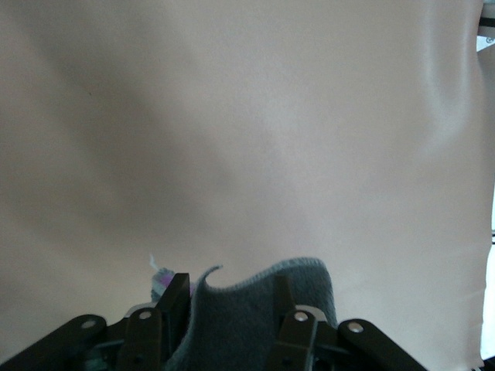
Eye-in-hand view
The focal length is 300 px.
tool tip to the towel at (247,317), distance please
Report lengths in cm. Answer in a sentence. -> Right now, the towel at (247,317) is 1.7cm from the gripper tips.
